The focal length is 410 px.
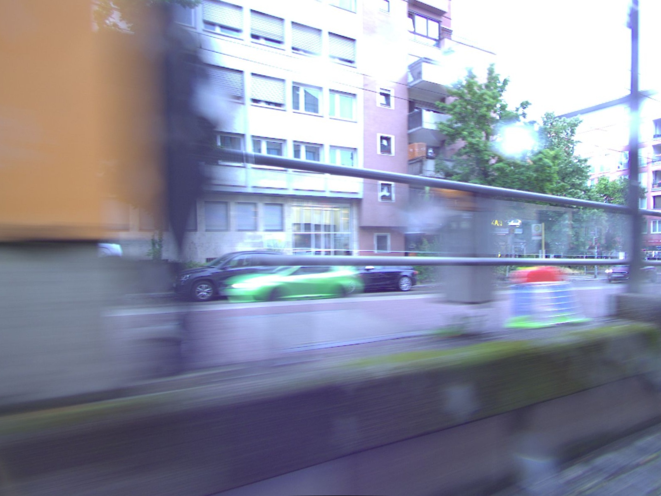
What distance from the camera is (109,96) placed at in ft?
4.77

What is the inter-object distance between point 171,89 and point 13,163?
1.82ft

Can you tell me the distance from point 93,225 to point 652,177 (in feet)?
211

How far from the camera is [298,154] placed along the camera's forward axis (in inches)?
74.1

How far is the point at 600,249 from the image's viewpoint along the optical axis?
3103mm

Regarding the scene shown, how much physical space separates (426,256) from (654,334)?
216 centimetres

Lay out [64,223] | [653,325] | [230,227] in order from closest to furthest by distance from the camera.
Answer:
1. [64,223]
2. [230,227]
3. [653,325]

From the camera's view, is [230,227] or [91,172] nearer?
[91,172]

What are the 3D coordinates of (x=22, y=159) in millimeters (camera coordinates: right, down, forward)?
(-949, -261, 1283)

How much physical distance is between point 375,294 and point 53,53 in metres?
3.79

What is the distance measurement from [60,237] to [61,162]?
0.25 m

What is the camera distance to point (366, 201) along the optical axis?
960 inches

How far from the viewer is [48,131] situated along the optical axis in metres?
1.29

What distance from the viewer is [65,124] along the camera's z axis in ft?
4.25

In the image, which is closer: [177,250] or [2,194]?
[2,194]

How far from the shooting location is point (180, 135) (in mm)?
1620

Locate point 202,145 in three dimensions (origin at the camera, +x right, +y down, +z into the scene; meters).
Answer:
(-0.57, -0.44, 1.83)

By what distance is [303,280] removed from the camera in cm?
1205

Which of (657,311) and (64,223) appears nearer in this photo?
(64,223)

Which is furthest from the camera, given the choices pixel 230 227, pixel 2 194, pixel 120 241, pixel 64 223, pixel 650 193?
pixel 650 193

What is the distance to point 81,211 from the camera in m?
1.33

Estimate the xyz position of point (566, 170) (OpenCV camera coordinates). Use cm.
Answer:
(2127, -670, 3604)

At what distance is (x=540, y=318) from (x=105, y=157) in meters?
3.05
